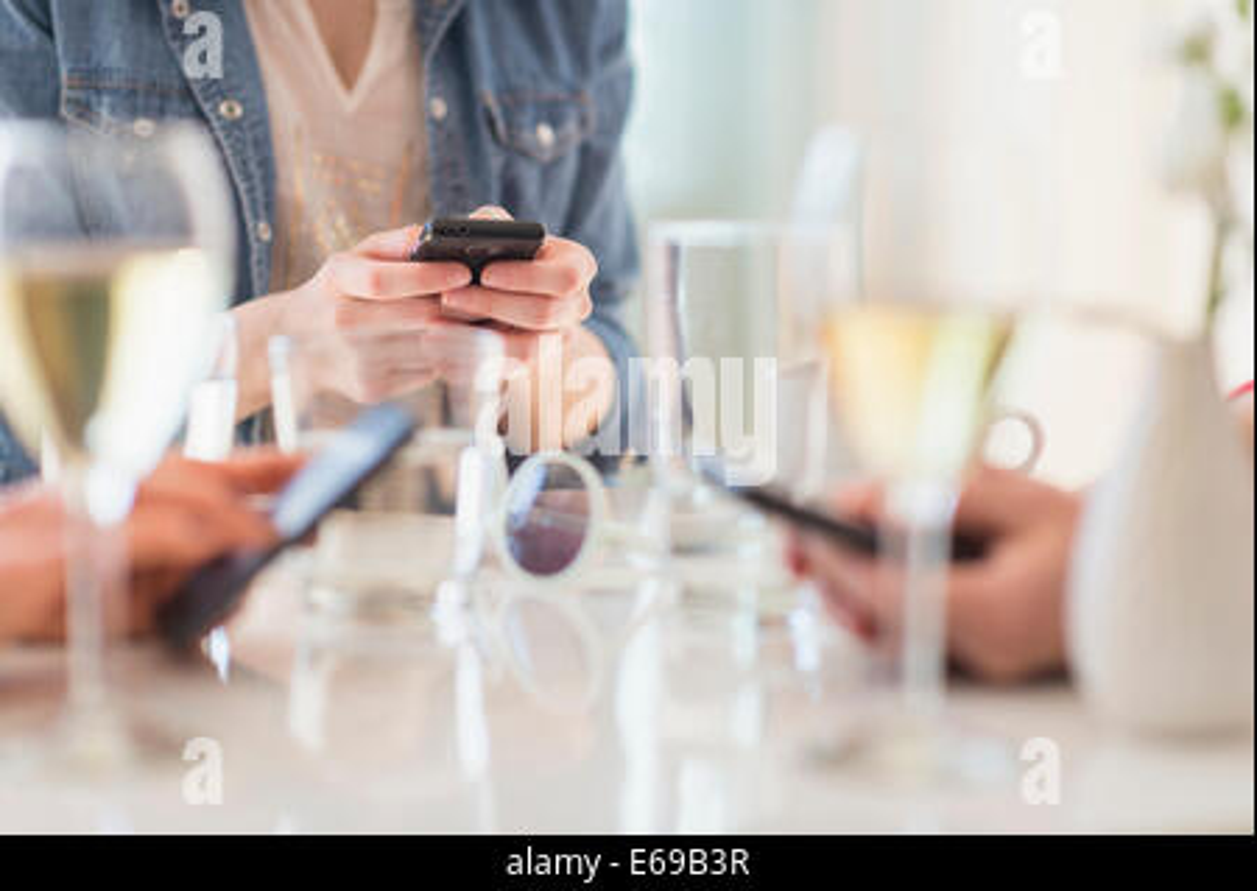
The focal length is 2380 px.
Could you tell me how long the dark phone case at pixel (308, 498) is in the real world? 5.2 inches.
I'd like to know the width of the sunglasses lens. 2.1 inches.
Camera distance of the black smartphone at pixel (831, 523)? 34.3 inches.
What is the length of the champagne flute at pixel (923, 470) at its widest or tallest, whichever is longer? 6.8 inches.
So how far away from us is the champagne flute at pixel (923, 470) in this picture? 32.3 inches.
